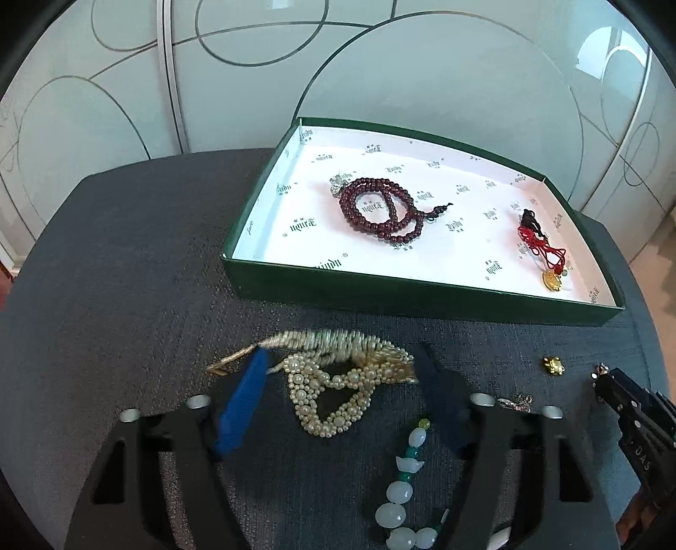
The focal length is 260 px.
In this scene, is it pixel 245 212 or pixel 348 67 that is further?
pixel 348 67

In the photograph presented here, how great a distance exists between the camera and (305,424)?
107 millimetres

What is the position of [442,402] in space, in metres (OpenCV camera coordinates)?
(0.035, 0.041, 0.077)

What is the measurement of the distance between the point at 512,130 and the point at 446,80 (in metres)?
0.124

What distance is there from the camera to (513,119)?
9.46 inches

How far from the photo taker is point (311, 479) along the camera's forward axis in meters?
0.093

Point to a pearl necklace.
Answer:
(333,393)

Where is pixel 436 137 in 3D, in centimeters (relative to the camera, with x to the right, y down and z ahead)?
(10.8, -16.3, 24.3)

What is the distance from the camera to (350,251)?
0.172 metres

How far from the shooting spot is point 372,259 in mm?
170

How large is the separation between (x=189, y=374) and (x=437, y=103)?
357 millimetres

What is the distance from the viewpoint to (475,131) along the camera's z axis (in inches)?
10.54

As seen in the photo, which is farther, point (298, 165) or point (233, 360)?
point (298, 165)

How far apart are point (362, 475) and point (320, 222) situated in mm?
163

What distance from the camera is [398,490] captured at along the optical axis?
8.6 cm

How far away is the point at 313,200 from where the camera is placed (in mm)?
201

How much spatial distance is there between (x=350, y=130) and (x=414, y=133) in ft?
0.230

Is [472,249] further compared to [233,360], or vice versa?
[472,249]
